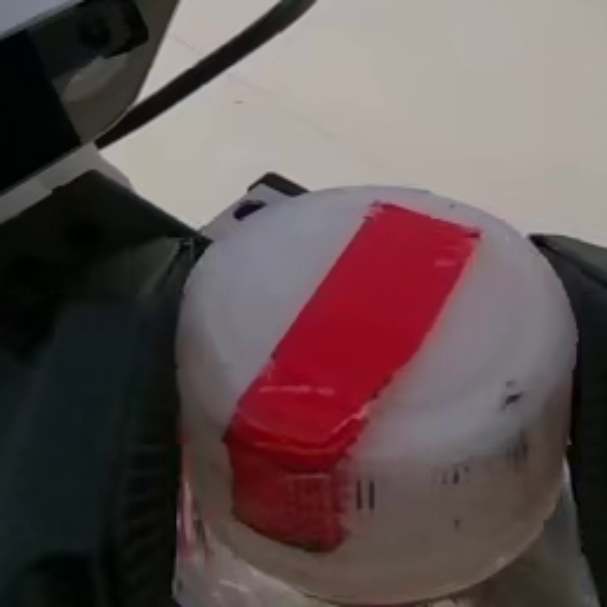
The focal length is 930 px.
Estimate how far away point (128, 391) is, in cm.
6.9
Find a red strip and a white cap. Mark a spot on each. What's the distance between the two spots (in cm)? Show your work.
Red strip: at (370, 311), depth ≈ 8.4 cm
White cap: at (424, 492), depth ≈ 7.6 cm
Gap across the image ≈ 1.4 cm
Depth gap = 8.4 − 7.6 = 0.8 cm
Total distance = √(gap across the image² + depth gap²) = √(1.4² + 0.8²) = 1.6 cm
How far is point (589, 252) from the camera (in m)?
0.088
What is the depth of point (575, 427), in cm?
8.4
